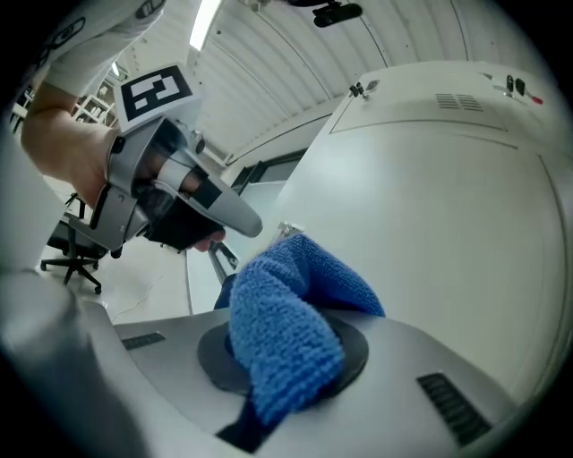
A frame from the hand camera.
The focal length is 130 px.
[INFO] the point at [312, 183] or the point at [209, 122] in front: the point at [312, 183]
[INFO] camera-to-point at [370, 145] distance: 0.13 metres
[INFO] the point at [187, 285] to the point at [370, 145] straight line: 3.12 metres
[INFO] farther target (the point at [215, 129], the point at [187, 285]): the point at [215, 129]
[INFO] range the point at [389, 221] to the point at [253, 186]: 2.96 metres
